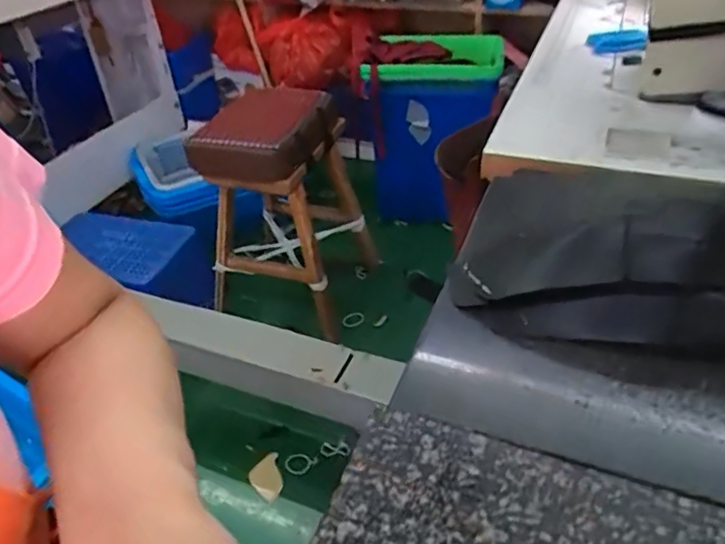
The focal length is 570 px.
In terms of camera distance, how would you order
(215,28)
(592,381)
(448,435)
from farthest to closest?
(215,28)
(592,381)
(448,435)

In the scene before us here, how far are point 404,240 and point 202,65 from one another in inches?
43.04

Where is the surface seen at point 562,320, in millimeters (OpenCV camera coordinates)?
(141, 34, 398)

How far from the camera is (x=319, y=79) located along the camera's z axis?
204.5 cm

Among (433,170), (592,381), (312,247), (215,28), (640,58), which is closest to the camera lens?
(592,381)

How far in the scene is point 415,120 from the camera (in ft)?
5.595

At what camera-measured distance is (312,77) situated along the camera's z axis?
80.92 inches

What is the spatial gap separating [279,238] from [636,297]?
1280 mm

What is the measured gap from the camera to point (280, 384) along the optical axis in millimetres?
1113

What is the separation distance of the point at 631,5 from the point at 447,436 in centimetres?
96.0

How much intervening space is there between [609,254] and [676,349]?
7.5cm

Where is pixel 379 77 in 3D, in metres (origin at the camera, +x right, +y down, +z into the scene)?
(0.049, -0.572, 1.668)

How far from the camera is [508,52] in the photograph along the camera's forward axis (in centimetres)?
199.8

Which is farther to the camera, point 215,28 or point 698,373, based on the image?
point 215,28

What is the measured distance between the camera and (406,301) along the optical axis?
1683mm

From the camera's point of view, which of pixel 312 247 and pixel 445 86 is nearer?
pixel 312 247

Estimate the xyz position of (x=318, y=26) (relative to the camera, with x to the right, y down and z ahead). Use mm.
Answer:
(-154, -851, 1970)

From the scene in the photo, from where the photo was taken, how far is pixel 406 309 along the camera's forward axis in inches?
65.86

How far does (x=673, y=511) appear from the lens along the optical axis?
296mm

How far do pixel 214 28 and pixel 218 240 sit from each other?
105.8 centimetres

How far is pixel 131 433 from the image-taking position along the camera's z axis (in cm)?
25.5

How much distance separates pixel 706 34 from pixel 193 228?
1.206 m

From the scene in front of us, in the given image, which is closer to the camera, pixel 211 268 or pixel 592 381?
pixel 592 381
